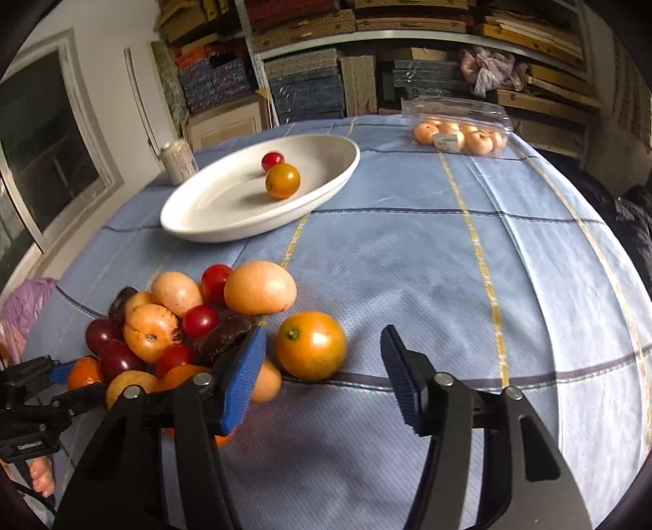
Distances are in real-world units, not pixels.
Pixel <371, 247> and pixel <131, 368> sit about 0.210 meters from each other.
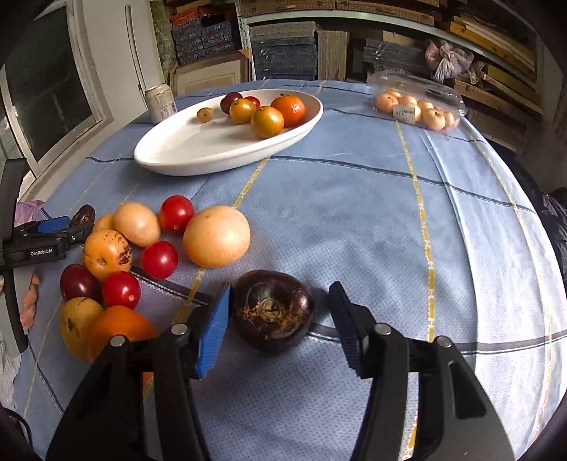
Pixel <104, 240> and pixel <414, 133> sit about 0.393 meters from each other.
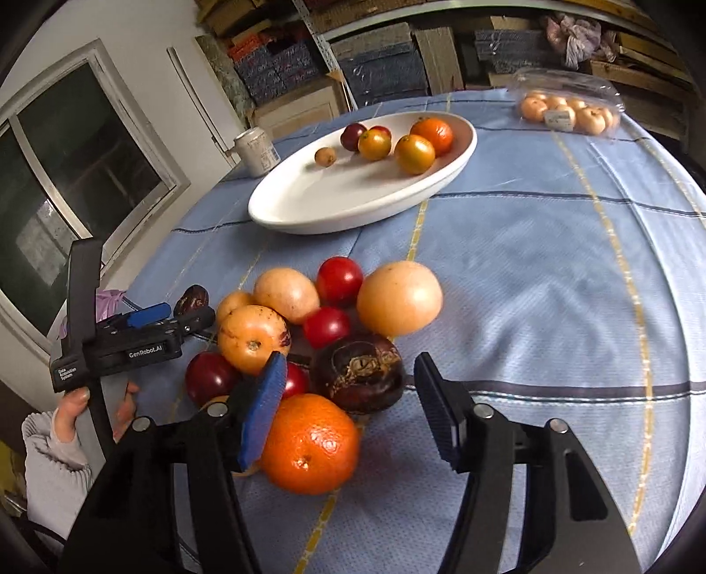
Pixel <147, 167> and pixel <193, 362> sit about 1.502 meters from each other.
